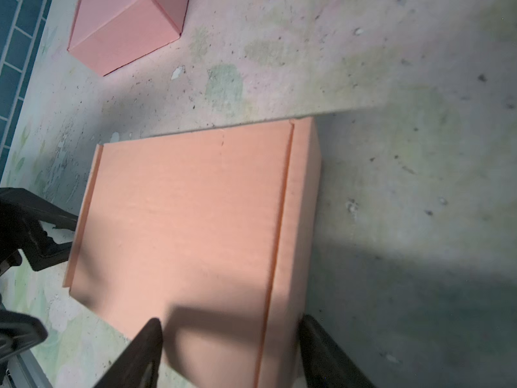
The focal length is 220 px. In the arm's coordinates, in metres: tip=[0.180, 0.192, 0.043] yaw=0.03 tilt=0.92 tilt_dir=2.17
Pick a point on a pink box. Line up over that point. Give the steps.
Pink box: at (121, 30)
Spot straight below the gripper: (224, 328)
Offset right in the picture ~ -0.116 m
Offset up in the picture ~ 0.233 m
Picture right, in the arm's axes = (cos(yaw), sin(yaw)) = (cos(0.03), sin(0.03)) = (1.000, 0.030)
Picture up, in the arm's axes = (-sin(yaw), cos(yaw)) = (-0.030, 1.000)
Move = offset right * picture right + offset up * picture up = -0.116 * (1.000, 0.030) + 0.233 * (-0.030, 1.000) = (-0.123, 0.230) m
New position = tip + move = (0.180, 0.192) + (-0.123, 0.230) = (0.057, 0.422) m
Distance to move = sqrt((-0.123)**2 + 0.230**2) = 0.261 m
Already lined up (within 0.02 m)? 0.261 >= 0.02, so no
